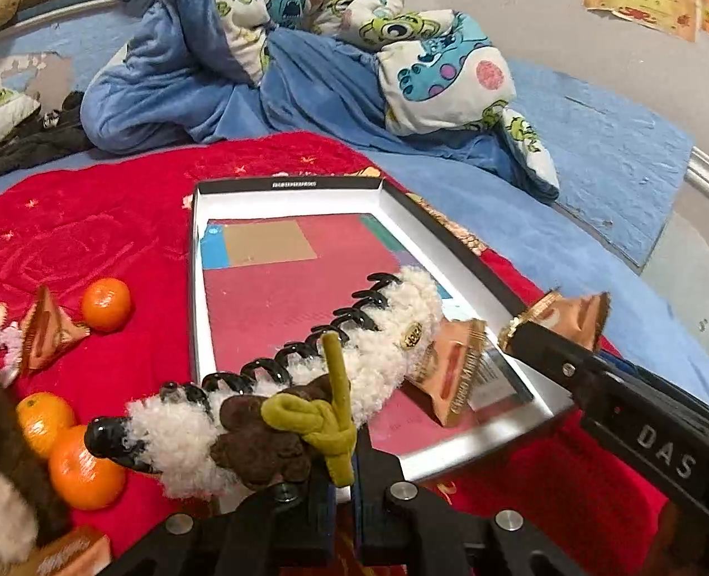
the spot at pixel (517, 182) vs the spot at pixel (104, 495) depth delta - 72 cm
the spot at pixel (117, 344) range from camera - 18 cm
Euclidean distance the spot at pixel (370, 482) to the spot at pixel (84, 327) - 22 cm
the spot at pixel (370, 482) compared to the spot at pixel (381, 356), nearer - the spot at pixel (370, 482)
the spot at pixel (84, 327) depth from viewpoint - 18 cm
the spot at pixel (324, 337) distance from lens - 8 cm
distance from the spot at pixel (381, 356) to the spot at pixel (324, 337) - 3 cm
